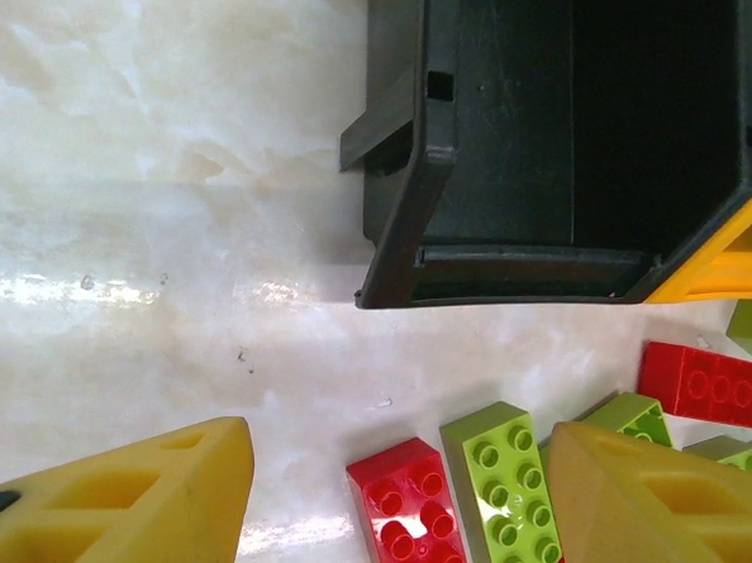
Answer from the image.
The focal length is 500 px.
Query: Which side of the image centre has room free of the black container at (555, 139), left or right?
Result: Left.
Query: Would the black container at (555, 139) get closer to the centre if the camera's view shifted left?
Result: No.
